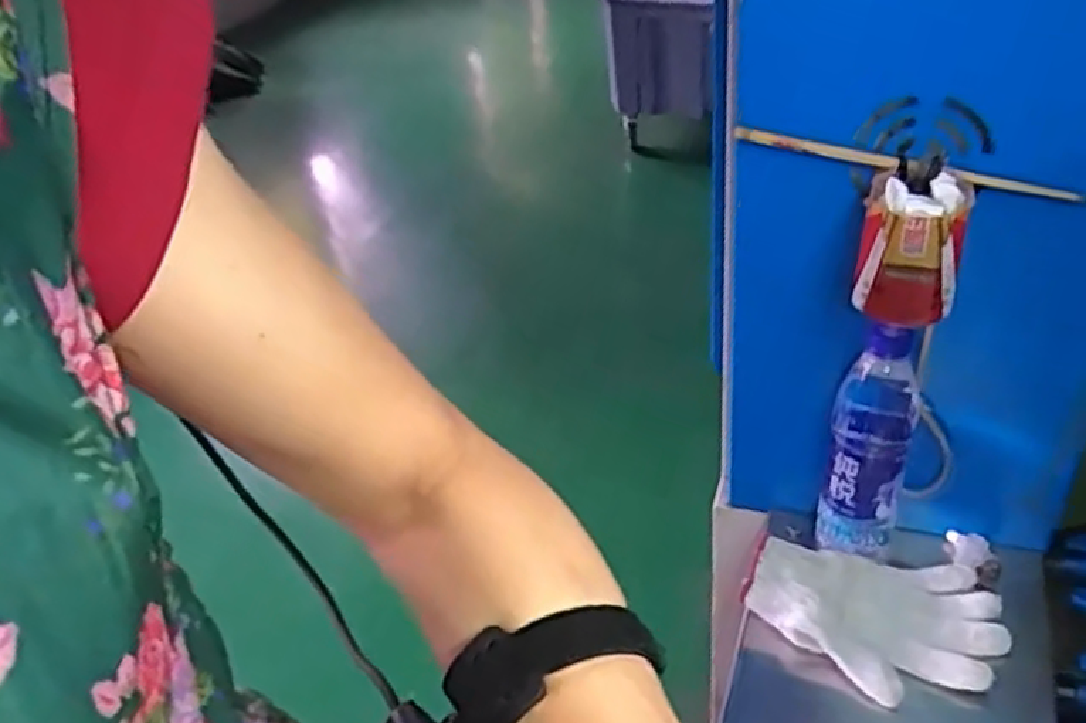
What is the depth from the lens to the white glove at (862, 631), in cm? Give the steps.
Edges: (745, 608), (1002, 601)
Actual size across the view: about 20.1 cm
Size in pixels = sqrt((1002 - 745)^2 + (608 - 601)^2) = 257 px
Focal length: about 940 px
Depth = focal length * actual size / size in pixels = 940 * 20.1 / 257 = 73.5 cm
